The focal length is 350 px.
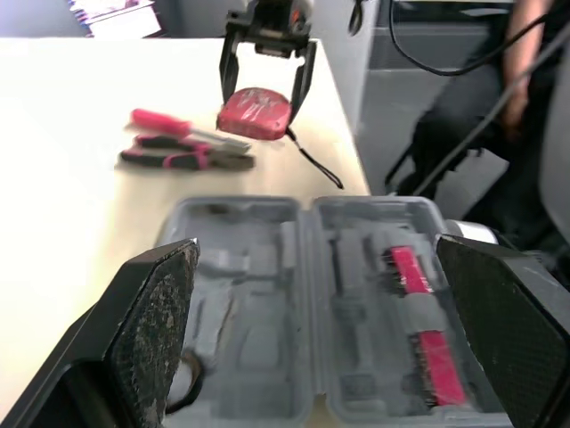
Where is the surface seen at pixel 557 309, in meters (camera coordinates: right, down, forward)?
(0.047, 0.016, 0.061)

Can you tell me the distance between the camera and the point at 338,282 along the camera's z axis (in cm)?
26.5

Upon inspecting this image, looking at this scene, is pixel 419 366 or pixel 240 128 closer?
pixel 419 366

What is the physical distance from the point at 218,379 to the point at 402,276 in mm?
149

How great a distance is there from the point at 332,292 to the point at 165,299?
19.8 cm

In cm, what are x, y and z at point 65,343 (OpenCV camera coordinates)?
(-3.6, 2.1, 5.7)

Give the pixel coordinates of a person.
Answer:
(525,81)

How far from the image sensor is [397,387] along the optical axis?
0.220 meters

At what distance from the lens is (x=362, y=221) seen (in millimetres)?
325

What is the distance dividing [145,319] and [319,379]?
171mm

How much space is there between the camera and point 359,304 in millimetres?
256

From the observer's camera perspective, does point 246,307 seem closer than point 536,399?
No

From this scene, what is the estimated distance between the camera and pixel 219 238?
0.301 metres

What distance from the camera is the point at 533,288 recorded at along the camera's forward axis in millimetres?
65

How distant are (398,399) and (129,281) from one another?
0.203 metres

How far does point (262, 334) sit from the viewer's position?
23.6 centimetres

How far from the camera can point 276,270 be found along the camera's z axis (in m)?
0.275

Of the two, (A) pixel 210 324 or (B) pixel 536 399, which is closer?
(B) pixel 536 399
